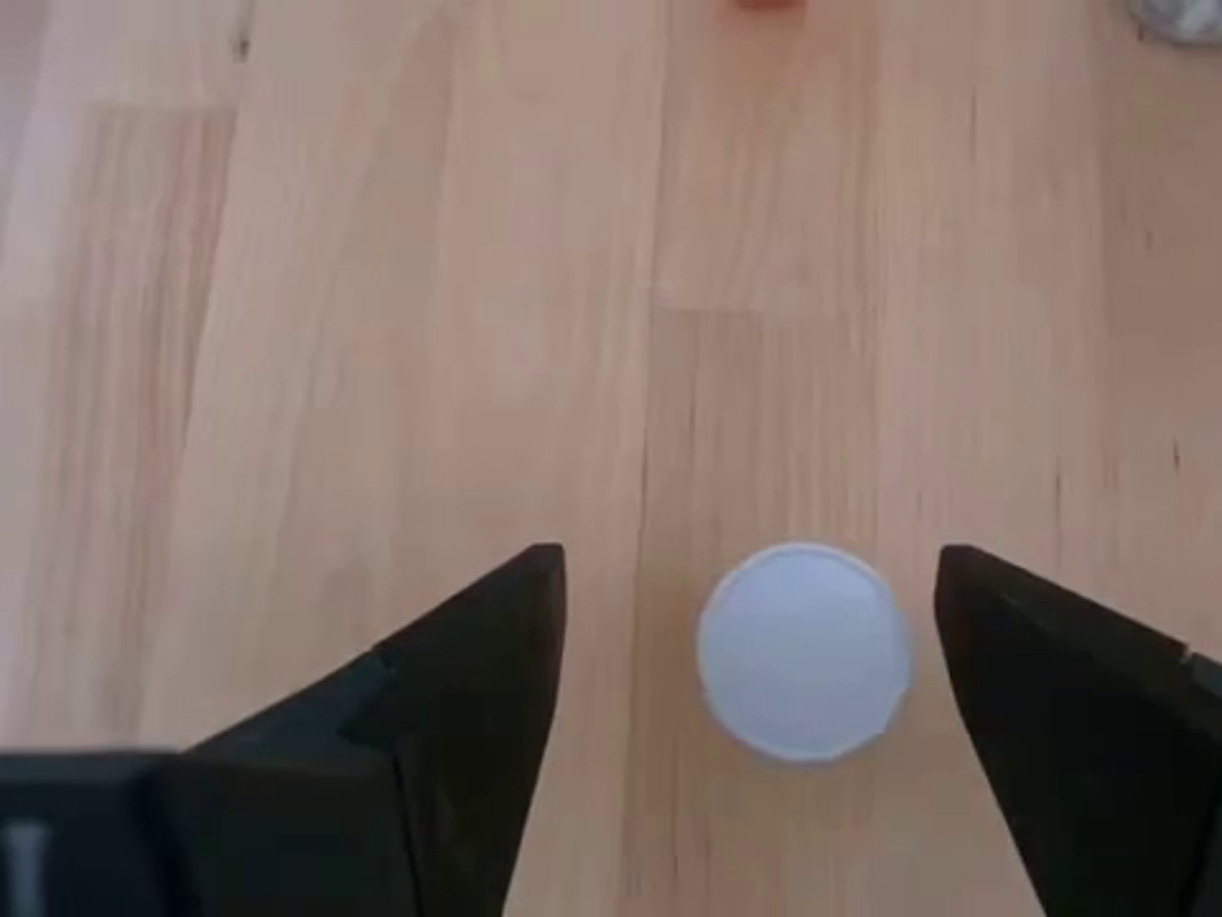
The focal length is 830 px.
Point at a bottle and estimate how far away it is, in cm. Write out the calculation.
Position in the image: (805, 653)
Edge pixels: (776, 547), (829, 760)
Apparent size = √((829 − 776)² + (760 − 547)²) = 219 px
Actual size ≈ 2.5 cm
Distance = focal length × actual size / apparent size = 830 × 2.5 / 219 = 9.5 cm
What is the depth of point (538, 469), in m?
0.162
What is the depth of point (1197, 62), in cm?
18.1
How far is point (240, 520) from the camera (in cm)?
16.0
